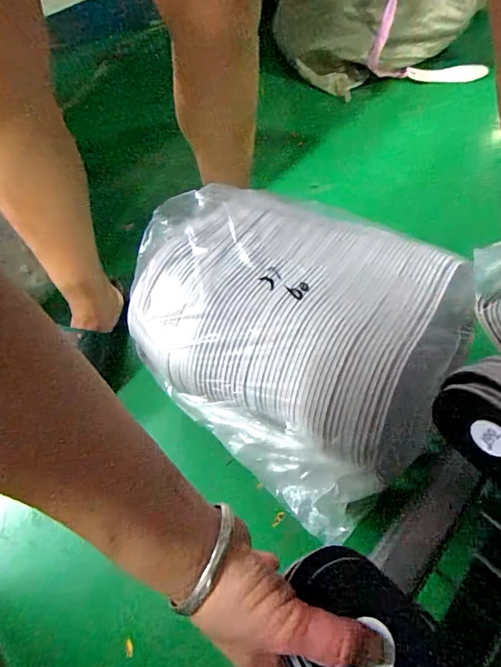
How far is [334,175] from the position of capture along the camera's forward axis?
3.547ft

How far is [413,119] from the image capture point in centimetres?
107.6

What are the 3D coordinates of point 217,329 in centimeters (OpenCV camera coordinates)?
(-3.0, -0.4, 35.9)

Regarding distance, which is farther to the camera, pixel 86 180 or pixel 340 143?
pixel 340 143

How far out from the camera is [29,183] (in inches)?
17.64

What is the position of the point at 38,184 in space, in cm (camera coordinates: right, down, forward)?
(-24.4, -17.2, 45.9)

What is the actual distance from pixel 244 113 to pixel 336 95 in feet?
2.294

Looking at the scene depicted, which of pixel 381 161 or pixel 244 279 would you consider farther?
pixel 381 161

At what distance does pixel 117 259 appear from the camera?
22.38 inches

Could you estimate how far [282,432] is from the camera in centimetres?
33.3

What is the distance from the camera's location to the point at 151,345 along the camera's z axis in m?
0.373

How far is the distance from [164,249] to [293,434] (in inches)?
8.38

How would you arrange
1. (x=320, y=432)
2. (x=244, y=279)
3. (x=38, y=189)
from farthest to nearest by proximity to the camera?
(x=38, y=189) > (x=244, y=279) > (x=320, y=432)

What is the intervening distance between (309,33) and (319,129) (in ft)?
0.772

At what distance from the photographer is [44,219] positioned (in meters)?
0.467

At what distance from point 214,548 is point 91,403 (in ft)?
0.309

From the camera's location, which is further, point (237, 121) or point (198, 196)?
point (237, 121)

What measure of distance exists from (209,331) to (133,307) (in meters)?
0.084

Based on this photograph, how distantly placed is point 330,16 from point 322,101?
0.199 meters

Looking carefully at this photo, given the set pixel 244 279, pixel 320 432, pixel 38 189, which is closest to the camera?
pixel 320 432

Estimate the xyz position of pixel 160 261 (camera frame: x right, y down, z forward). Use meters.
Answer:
(-0.088, -0.070, 0.388)

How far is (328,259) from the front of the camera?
1.308 ft

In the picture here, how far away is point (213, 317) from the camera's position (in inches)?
14.26
